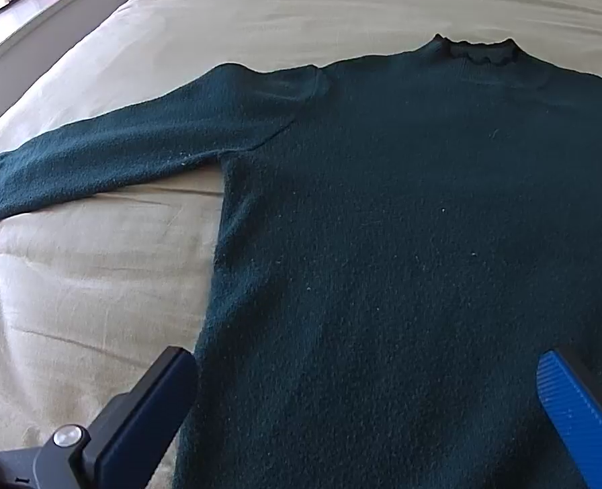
the point at (337, 407) vs the point at (465, 80) nearer camera ... The point at (337, 407)
measured depth of the point at (506, 406) ... 17 cm
camera range to the point at (537, 114) ... 30 cm
the point at (335, 156) depth (from camera) ... 29 cm
depth of the point at (244, 279) ... 23 cm
d(the point at (65, 187), the point at (465, 80)) ... 36 cm
